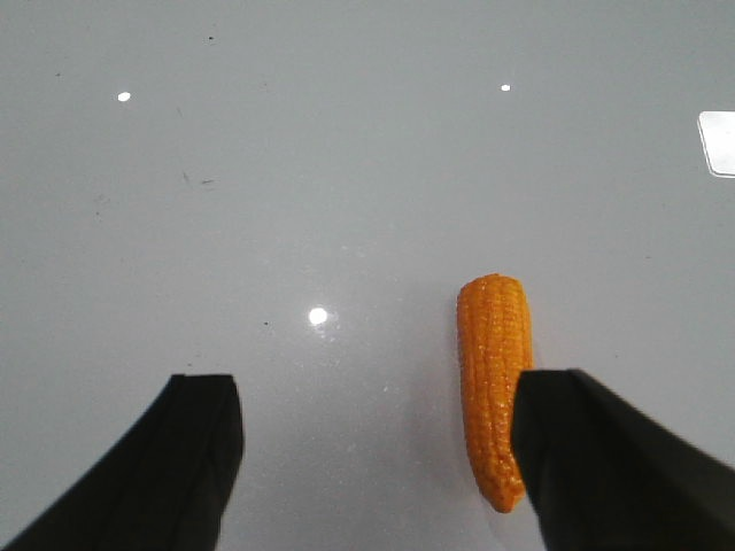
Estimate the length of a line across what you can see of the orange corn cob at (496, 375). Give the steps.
True span ≈ 13.4 cm
Edge pixels: (491, 274), (504, 511)
Span in pixels = √((504 − 491)² + (511 − 274)²) = 237 px
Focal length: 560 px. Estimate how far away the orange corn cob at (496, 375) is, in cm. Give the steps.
Distance from the camera = focal length × true span ÷ span in pixels = 560 × 13.4 ÷ 237 = 31.7 cm
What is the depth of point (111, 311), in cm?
41.2
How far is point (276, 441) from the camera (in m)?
0.346
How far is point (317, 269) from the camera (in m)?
0.419
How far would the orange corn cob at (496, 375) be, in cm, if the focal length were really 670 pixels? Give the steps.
Distance from the camera = focal length × true span ÷ span in pixels = 670 × 13.4 ÷ 237 = 37.9 cm
